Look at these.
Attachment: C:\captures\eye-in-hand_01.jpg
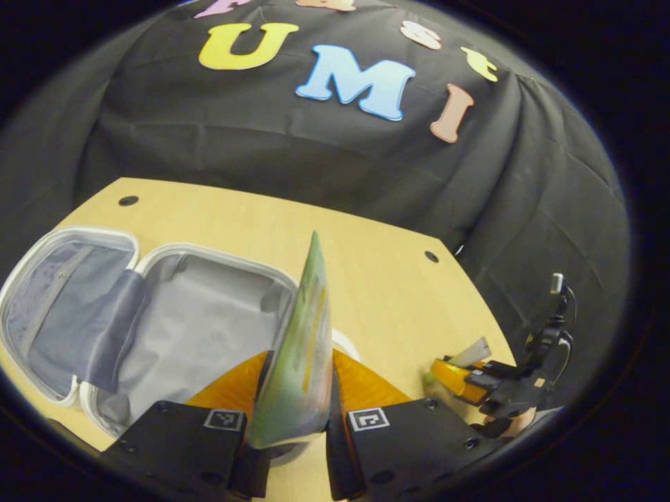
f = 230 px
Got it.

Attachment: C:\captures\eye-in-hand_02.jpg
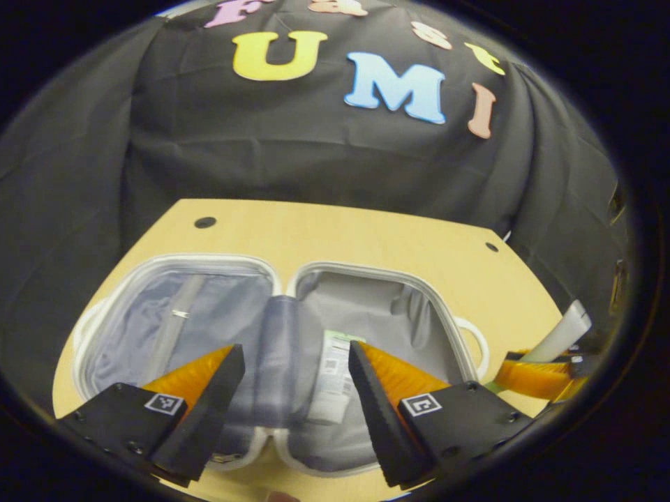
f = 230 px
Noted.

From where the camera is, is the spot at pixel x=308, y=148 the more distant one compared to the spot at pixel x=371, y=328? Yes.
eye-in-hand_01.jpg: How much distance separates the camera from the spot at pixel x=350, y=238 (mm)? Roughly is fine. 617mm from the camera.
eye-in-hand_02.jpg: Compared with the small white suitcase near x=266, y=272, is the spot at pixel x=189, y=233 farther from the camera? Yes.
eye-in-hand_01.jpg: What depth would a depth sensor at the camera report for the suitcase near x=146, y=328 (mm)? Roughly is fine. Its depth is about 203mm.
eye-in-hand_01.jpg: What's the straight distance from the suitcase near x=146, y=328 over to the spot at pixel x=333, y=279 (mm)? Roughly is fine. Looks like 356mm.
